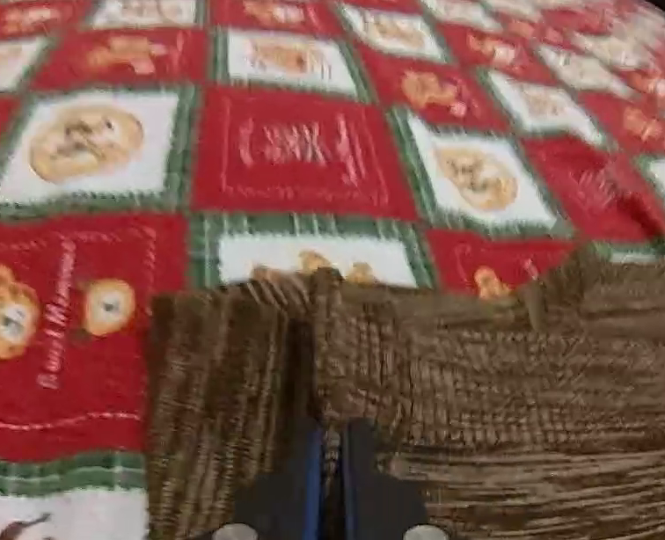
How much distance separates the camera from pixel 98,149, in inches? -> 8.5 in or so.
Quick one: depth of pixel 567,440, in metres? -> Depth: 0.157 m.
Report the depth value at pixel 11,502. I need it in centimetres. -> I'd estimate 11.4 cm.
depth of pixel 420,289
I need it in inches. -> Looks like 7.7 in.
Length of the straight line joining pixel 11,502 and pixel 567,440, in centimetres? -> Estimated: 16.8 cm.
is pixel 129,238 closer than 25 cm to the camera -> yes
